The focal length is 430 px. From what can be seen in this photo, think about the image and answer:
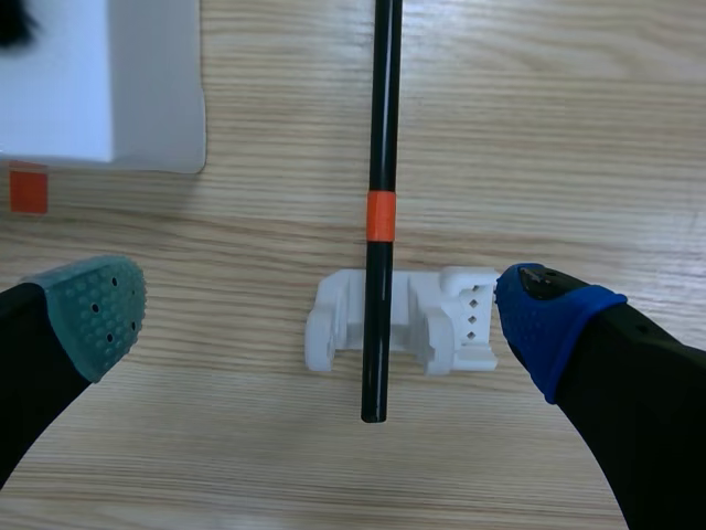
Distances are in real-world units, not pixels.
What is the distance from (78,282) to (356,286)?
0.133m

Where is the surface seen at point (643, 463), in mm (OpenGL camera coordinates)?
(46, -33, -69)

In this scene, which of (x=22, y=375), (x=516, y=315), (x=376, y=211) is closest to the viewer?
(x=22, y=375)

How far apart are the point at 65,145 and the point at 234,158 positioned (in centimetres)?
8.5

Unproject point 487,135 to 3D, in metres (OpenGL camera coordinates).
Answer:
(0.061, 0.062, -0.208)

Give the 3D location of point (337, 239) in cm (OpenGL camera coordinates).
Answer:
(-1.2, 1.2, -21.8)

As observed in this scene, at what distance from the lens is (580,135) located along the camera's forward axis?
0.680 ft

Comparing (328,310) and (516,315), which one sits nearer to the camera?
(516,315)

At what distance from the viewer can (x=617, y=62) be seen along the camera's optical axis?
201 millimetres

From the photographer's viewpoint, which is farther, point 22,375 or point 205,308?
point 205,308

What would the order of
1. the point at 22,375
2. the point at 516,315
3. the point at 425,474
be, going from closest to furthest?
the point at 22,375 → the point at 516,315 → the point at 425,474

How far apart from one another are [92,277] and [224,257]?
0.130 metres

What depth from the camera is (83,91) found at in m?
0.130

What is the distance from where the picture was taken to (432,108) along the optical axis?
20.7 cm

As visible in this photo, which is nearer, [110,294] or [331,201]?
[110,294]

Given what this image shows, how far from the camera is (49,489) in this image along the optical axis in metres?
0.245

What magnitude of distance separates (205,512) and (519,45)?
0.980 feet

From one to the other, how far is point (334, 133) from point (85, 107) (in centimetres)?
10.8

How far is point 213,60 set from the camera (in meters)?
0.204

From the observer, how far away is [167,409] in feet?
0.772

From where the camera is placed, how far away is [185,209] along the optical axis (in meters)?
0.216

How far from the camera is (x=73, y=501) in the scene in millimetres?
246

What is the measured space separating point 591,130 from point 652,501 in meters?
0.184
